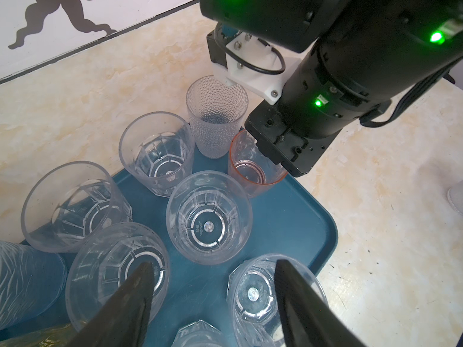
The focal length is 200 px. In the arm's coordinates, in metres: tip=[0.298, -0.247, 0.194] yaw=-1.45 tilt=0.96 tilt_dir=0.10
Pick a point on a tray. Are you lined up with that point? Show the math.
Tray: pixel (295, 224)
Spot straight below the gripper: (206, 273)
Error right in the picture ≈ 0.124 m
Error up in the picture ≈ 0.057 m
Picture right, in the arm's axes = (cos(yaw), sin(yaw)) = (cos(-1.45), sin(-1.45)) = (0.121, -0.993)
Picture up, in the arm's axes = (-sin(yaw), cos(yaw)) = (0.993, 0.121)
Move = error right × picture right + error up × picture up = 0.124 × (0.121, -0.993) + 0.057 × (0.993, 0.121) = (0.072, -0.116) m
Target = tip + move = (0.298, -0.247) + (0.072, -0.116) = (0.370, -0.363) m
Distance to move = √(0.072² + (-0.116)²) = 0.137 m
Lined up (within 0.02 m)? 0.137 ≥ 0.02, so no
